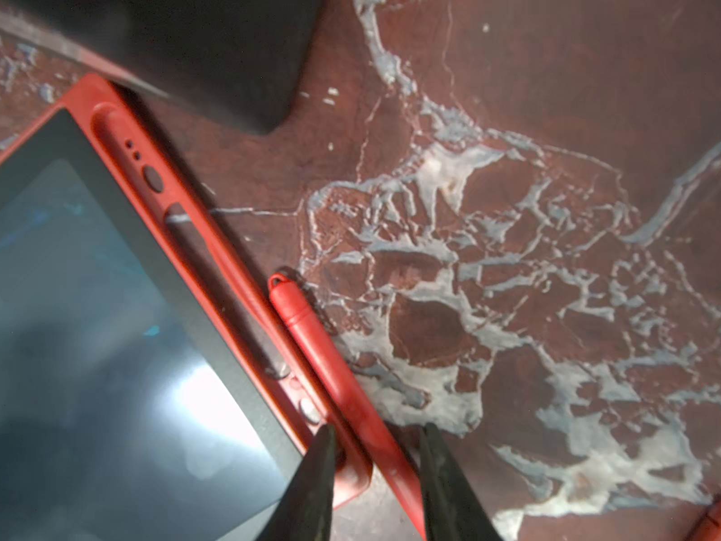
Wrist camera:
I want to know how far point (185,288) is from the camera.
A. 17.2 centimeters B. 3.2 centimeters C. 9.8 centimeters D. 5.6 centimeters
C. 9.8 centimeters
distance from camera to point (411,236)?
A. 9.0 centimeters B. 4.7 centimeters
A. 9.0 centimeters
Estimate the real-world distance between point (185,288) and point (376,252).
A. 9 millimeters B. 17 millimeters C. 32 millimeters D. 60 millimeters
D. 60 millimeters
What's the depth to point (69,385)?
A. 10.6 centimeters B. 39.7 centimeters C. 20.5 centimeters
A. 10.6 centimeters
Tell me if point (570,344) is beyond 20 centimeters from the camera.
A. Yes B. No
B. No
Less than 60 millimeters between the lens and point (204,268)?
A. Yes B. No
B. No
